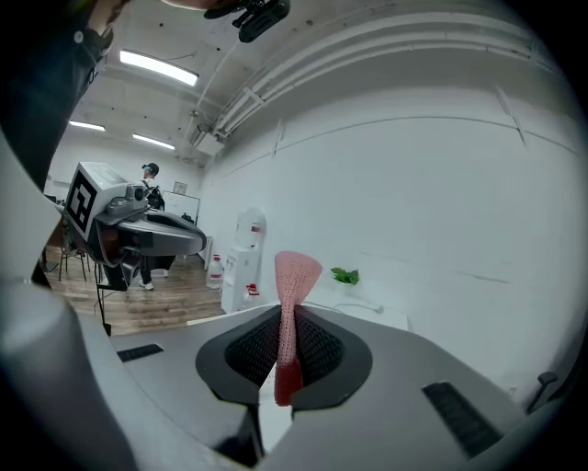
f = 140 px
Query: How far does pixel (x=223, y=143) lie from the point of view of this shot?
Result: Roughly 259.5 cm.
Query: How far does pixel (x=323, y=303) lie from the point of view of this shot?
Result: Roughly 73.6 cm.
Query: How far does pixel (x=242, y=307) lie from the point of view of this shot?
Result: Roughly 137.3 cm.
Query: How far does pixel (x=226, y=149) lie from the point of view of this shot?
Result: Roughly 297.5 cm.
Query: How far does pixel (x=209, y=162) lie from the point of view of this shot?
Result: Roughly 392.0 cm.
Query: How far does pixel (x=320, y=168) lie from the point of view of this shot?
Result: Roughly 117.5 cm.
